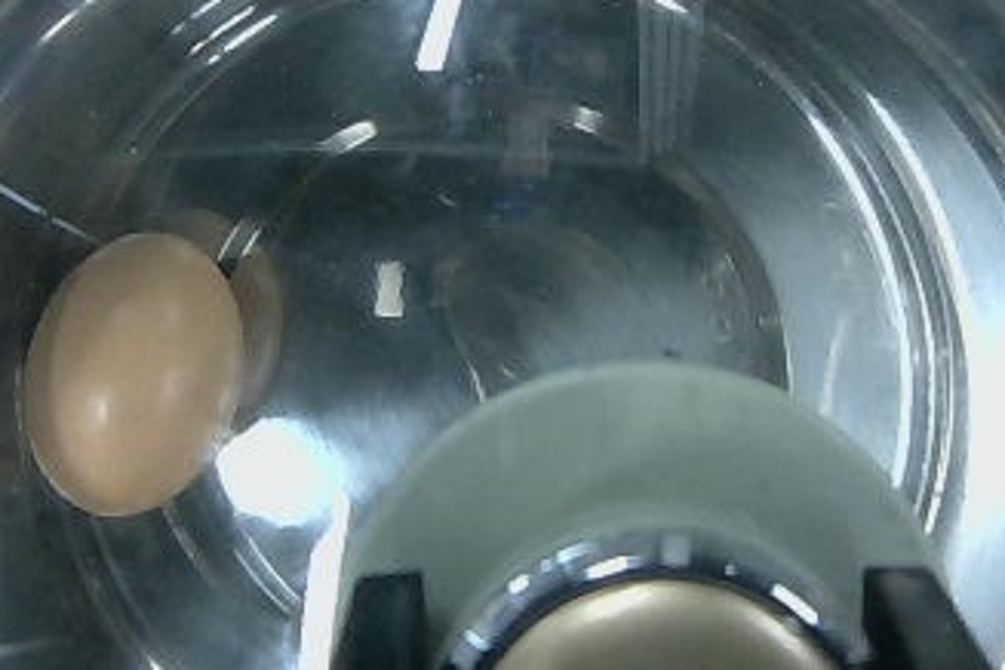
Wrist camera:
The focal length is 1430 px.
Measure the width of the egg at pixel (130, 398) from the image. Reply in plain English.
About 4.3 cm, judging by the image.

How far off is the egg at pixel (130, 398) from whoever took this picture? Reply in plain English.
Looks like 28.2 cm.

